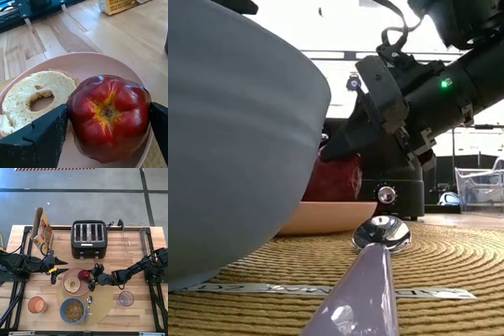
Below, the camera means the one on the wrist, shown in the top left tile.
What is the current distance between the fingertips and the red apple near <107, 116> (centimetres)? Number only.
1.2
